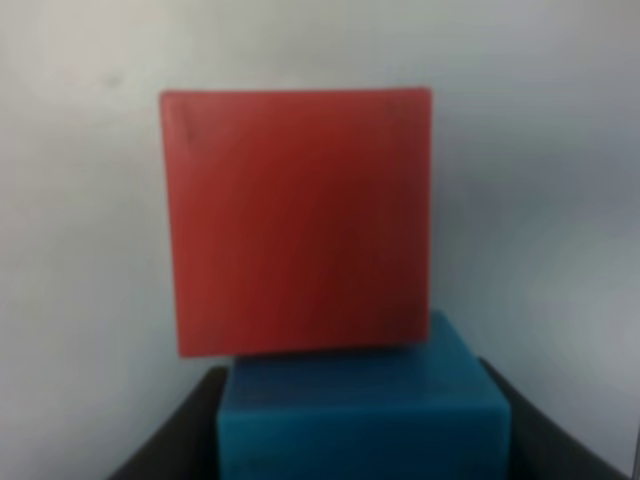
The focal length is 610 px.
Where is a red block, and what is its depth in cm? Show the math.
Pixel: (298, 189)
Edge pixels: (295, 92), (299, 350)
Apparent size = √((299 - 295)² + (350 - 92)²) = 258 px
Real size ≈ 4.1 cm
Distance from the camera = focal length · real size / apparent size = 610 · 4.1 / 258 = 9.7 cm
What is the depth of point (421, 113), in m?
0.095
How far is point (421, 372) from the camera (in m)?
0.102
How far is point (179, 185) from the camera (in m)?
0.094
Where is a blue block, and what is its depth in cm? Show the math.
Pixel: (410, 412)
Edge pixels: (224, 396), (502, 396)
Apparent size = 502 - 224 = 278 px
Real size ≈ 4.3 cm
Distance from the camera = focal length · real size / apparent size = 610 · 4.3 / 278 = 9.4 cm
